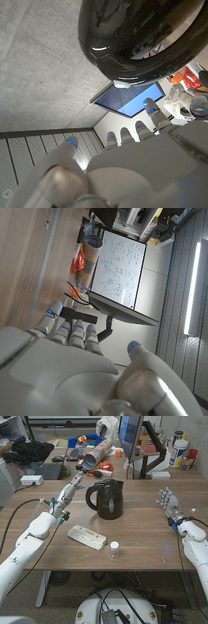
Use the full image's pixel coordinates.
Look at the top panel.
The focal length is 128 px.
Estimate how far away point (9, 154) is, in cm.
128.5
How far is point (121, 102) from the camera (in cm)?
89.2
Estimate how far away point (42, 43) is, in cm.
95.1
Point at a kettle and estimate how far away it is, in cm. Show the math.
Pixel: (146, 35)
Edge pixels: (79, 44), (207, 44)
Size in pixels = 207 - 79 = 128 px
True size ~ 17.2 cm
Depth = focal length * true size / size in pixels = 128 * 17.2 / 128 = 17.2 cm
